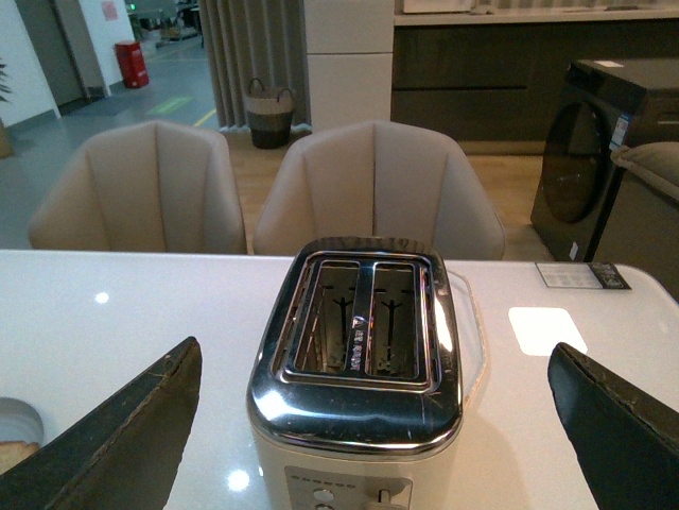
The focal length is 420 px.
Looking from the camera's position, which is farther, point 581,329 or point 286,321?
point 581,329

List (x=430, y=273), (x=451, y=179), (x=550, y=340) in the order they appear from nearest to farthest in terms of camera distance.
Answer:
1. (x=430, y=273)
2. (x=550, y=340)
3. (x=451, y=179)

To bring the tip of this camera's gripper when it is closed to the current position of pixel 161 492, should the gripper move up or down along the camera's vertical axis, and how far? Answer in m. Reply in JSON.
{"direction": "down", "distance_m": 0.023}

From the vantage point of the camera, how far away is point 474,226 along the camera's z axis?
2.710 feet

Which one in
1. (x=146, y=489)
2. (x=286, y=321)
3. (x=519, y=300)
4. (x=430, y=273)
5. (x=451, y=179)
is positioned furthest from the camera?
(x=451, y=179)

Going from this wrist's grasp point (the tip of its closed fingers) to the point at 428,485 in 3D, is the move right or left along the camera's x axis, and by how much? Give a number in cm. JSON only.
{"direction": "right", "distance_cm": 5.2}

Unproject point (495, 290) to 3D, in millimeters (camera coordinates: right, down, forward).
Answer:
(253, 49, 681)

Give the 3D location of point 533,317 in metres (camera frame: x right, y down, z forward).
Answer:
(0.290, 0.086, 0.629)

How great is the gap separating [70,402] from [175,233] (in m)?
0.537

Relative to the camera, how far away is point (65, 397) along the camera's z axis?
0.509 meters

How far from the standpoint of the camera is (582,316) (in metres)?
0.630

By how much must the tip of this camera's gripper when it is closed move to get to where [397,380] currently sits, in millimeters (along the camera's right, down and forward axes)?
(32, 60, 188)

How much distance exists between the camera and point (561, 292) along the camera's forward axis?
677 millimetres

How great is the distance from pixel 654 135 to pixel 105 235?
5.855 feet

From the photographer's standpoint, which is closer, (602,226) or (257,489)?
(257,489)

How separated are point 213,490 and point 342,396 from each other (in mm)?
237

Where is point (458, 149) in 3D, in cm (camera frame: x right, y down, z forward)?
(24.8, -23.0, 87.6)

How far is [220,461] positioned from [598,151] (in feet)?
5.951

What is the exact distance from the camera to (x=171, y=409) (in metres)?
0.084

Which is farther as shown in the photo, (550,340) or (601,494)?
(550,340)

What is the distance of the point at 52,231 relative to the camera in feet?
2.893

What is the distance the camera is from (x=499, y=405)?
0.497 meters

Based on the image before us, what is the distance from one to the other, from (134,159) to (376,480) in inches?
35.91

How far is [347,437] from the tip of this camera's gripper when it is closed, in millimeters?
181

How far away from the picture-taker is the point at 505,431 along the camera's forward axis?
0.468 metres

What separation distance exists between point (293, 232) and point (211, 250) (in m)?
0.208

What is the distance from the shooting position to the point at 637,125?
4.861ft
